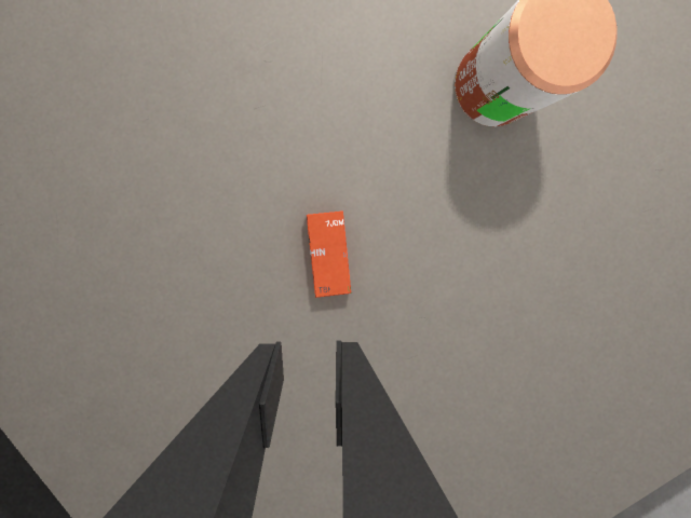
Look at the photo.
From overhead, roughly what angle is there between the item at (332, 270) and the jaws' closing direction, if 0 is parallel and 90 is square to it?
85°
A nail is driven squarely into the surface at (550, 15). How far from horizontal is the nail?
90°
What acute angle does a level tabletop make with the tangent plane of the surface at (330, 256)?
0°
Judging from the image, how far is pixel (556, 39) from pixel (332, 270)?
23.3 cm
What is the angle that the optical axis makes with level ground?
82°
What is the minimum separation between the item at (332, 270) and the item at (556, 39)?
14.1 cm
